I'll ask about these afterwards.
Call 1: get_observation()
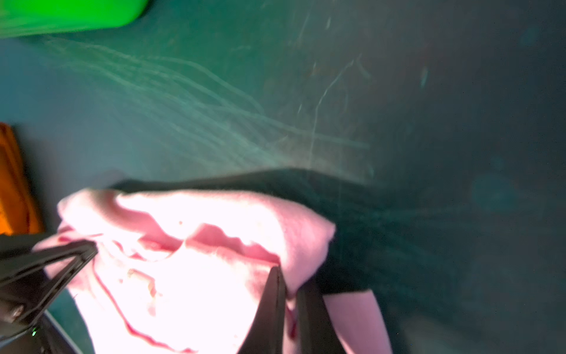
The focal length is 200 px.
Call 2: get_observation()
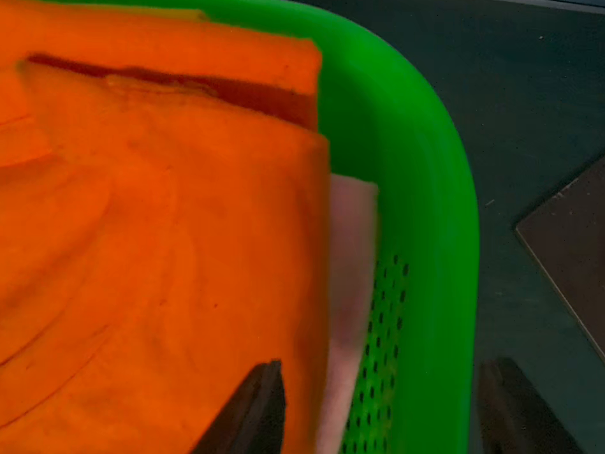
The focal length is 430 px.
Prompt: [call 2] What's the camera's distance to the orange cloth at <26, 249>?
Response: 16.6 cm.

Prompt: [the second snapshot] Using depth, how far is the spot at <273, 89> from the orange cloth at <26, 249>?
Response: 10.0 cm.

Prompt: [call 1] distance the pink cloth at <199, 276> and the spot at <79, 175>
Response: 17.9 cm.

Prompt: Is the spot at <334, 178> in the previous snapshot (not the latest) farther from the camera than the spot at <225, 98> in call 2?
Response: No.

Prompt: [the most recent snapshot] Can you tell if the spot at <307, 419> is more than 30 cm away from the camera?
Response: No.

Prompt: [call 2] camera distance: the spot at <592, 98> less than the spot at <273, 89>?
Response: No.

